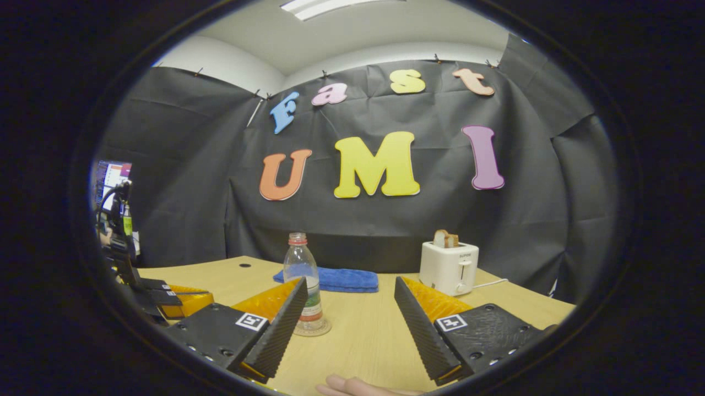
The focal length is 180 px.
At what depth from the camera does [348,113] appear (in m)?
0.829

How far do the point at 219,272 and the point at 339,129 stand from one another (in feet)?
3.059

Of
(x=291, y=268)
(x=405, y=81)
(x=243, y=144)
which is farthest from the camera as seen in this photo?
(x=243, y=144)

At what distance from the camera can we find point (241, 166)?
42.40 inches

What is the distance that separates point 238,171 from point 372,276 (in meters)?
1.160

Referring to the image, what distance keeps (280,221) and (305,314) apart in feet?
2.171

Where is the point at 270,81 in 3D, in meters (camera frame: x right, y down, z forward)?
(-1.202, -2.004, 1.766)

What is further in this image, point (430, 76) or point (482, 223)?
point (430, 76)

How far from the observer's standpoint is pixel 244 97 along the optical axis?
111.2 cm

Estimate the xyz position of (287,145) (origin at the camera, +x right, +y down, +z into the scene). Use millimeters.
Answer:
(-392, -387, 963)

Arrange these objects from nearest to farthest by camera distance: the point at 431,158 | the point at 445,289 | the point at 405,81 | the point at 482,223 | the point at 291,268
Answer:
the point at 291,268, the point at 445,289, the point at 482,223, the point at 431,158, the point at 405,81

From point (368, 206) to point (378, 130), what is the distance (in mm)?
397

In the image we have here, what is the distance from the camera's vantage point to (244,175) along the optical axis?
3.412 feet

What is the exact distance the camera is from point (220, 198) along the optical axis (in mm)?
977

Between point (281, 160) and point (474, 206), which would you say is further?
point (281, 160)

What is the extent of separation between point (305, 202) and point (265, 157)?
20.25 inches

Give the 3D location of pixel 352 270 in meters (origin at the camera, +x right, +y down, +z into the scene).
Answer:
(-0.004, 0.300, 0.643)

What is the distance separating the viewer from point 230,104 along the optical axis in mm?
1000

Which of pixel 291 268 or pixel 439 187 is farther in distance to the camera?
pixel 439 187

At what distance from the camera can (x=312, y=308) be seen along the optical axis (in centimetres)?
25.8

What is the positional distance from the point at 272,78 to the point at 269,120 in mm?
1647

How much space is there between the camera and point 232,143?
1.075 meters

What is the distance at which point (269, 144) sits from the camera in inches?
40.99
